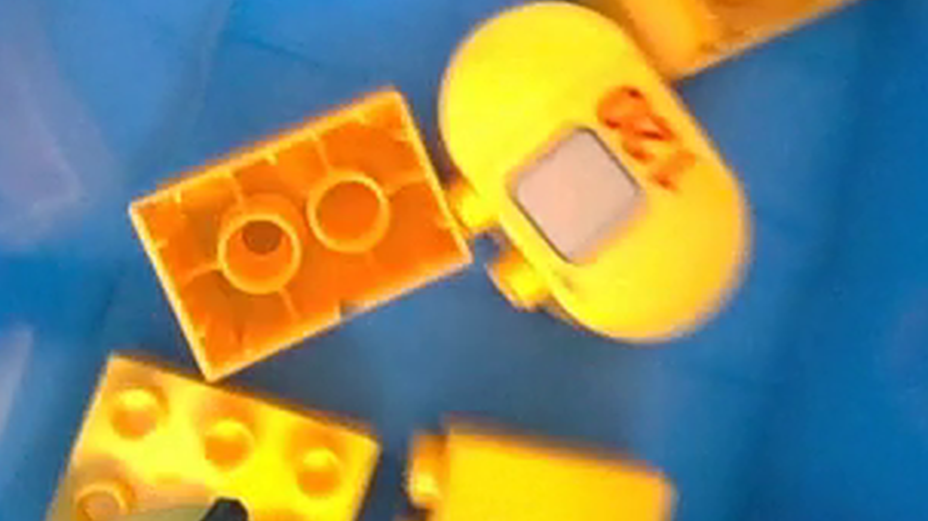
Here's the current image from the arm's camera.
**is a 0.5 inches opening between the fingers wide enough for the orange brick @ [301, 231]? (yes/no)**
no

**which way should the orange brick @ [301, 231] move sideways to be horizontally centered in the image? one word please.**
right

